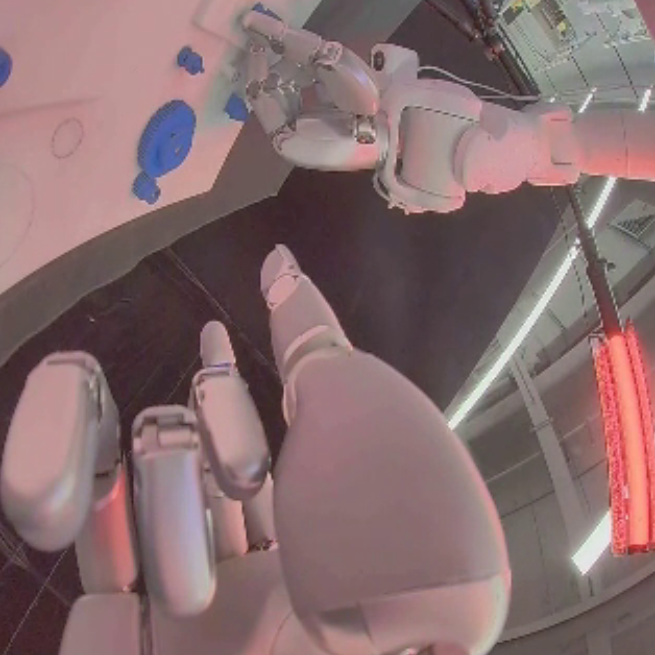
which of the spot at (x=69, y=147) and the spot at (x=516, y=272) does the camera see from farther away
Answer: the spot at (x=516, y=272)
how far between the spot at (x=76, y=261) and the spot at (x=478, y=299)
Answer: 143.2cm
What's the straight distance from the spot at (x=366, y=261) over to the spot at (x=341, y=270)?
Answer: 10.8cm
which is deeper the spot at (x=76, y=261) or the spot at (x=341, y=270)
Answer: the spot at (x=341, y=270)
